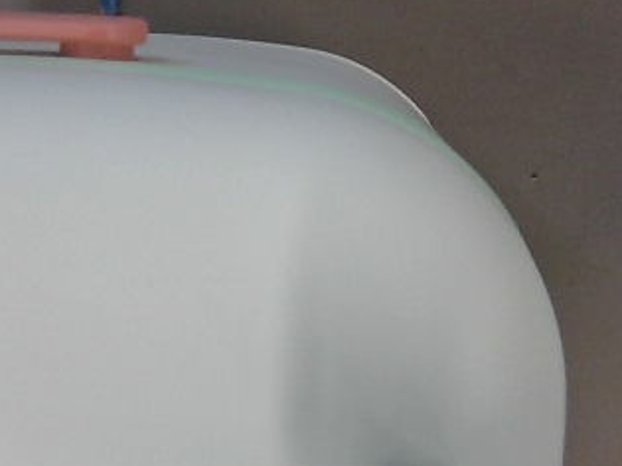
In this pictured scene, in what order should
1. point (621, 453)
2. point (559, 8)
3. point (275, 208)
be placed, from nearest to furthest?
1. point (275, 208)
2. point (559, 8)
3. point (621, 453)

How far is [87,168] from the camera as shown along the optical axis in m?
0.15

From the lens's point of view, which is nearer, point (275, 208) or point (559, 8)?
point (275, 208)

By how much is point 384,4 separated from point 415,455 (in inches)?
7.48

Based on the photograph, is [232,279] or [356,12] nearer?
[232,279]

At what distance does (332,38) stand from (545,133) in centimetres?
8.3

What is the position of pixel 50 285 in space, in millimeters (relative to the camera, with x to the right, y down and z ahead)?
(-43, 9, 155)

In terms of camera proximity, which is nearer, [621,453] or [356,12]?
[356,12]

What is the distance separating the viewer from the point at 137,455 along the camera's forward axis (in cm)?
16.2

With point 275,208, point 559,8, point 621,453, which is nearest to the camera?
point 275,208

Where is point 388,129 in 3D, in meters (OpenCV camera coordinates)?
(0.014, -0.018, 0.161)

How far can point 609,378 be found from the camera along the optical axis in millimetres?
347

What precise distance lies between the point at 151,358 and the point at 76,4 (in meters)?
0.19

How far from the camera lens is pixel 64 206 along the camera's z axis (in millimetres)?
153

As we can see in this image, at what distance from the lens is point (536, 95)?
0.32 m

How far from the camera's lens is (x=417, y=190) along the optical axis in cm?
15.7

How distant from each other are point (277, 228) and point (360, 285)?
0.056 ft

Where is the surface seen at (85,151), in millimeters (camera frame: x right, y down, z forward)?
(-37, -14, 154)

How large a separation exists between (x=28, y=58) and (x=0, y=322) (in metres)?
0.05

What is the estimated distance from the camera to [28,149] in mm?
154

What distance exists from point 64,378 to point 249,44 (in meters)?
0.17

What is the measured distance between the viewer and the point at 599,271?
1.098 feet

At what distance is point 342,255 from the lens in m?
0.15
